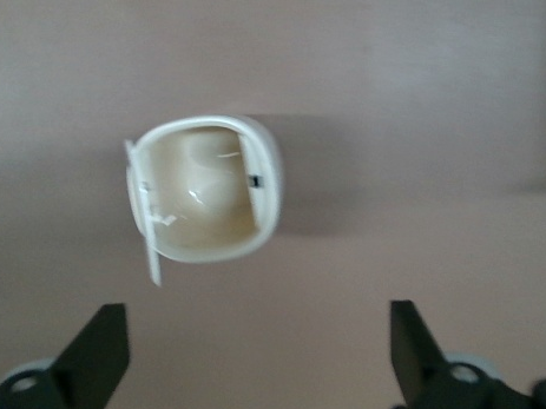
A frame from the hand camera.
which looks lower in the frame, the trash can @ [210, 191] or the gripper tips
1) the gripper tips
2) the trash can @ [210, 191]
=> 1)
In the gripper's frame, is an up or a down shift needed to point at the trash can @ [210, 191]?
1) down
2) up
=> 1)
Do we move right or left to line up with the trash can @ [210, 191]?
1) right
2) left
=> 2)
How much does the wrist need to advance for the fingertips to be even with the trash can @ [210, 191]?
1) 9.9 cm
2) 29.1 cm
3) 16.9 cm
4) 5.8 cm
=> 2)
